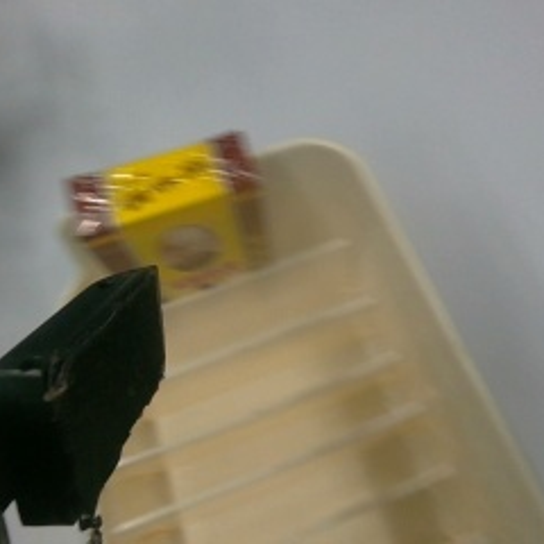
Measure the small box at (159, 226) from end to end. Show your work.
Actual size ≈ 5.6 cm
Endpoints: (89, 247), (259, 199)
Size in the image = √((259 - 89)² + (247 - 199)²) = 177 px
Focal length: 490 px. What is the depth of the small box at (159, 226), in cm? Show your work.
Depth = focal length · actual size / size in the image = 490 · 5.6 / 177 = 15.5 cm
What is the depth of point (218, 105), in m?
0.34
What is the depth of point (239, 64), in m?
0.35
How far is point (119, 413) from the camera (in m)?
0.08
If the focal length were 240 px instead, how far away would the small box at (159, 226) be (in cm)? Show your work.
Depth = focal length · actual size / size in the image = 240 · 5.6 / 177 = 7.6 cm
